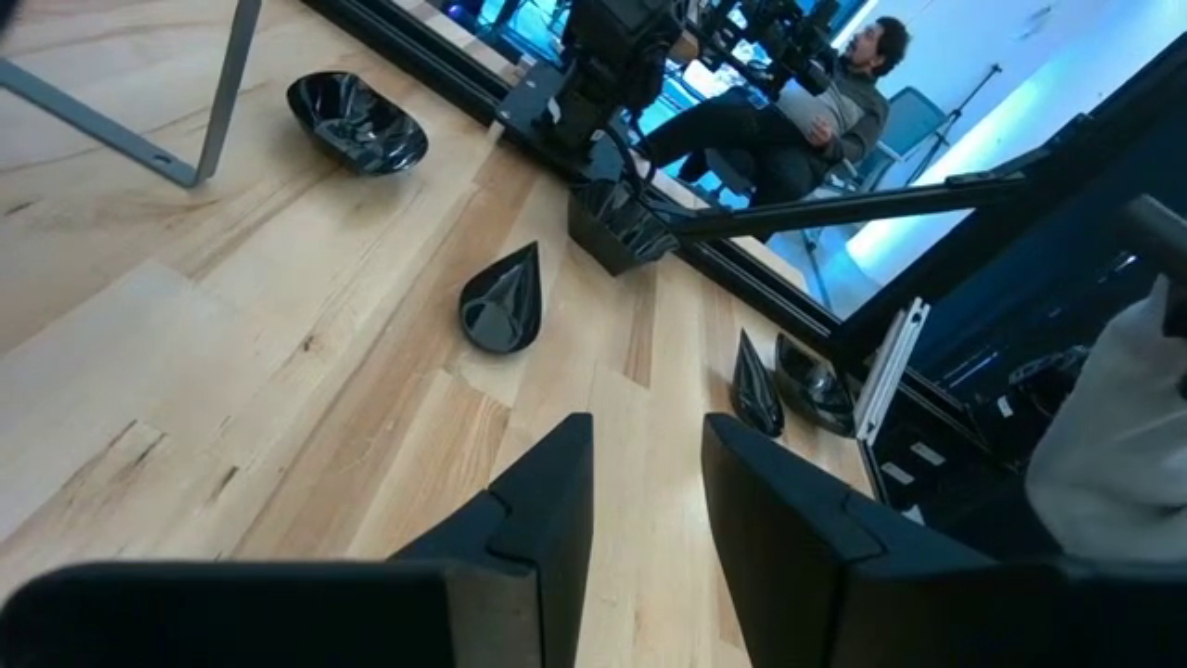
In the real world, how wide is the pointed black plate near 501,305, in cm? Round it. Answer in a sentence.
Side to side, the width of the pointed black plate near 501,305 is about 5 cm.
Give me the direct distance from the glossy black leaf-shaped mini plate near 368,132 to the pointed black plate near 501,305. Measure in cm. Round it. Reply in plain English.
Straight-line distance, the glossy black leaf-shaped mini plate near 368,132 to the pointed black plate near 501,305: 15 cm.
